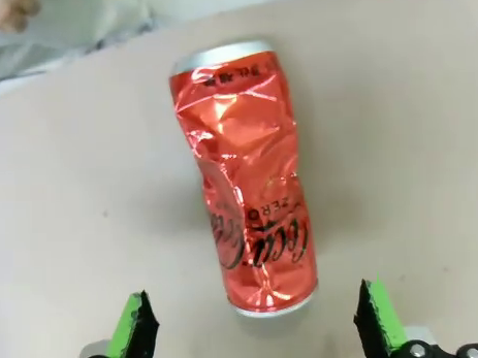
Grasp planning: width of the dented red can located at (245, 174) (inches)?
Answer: Approximately 1.8 in.
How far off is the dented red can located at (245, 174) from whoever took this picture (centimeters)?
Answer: Approximately 15.7 cm.
